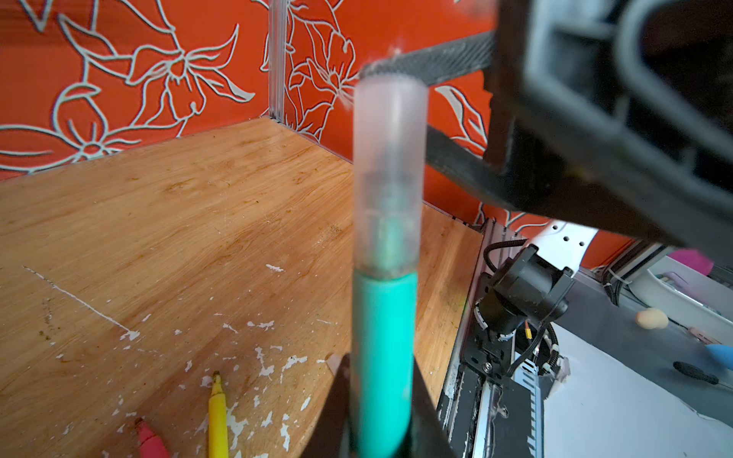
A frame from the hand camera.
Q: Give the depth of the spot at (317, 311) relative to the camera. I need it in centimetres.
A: 37.5 centimetres.
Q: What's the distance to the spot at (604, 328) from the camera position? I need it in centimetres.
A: 49.2 centimetres.
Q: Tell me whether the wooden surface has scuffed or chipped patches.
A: Yes, it does.
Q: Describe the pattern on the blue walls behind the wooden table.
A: The walls are orange-red rather than blue, and they have white floral line drawings on them.
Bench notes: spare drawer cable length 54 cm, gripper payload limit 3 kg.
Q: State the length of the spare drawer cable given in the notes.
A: 54 cm
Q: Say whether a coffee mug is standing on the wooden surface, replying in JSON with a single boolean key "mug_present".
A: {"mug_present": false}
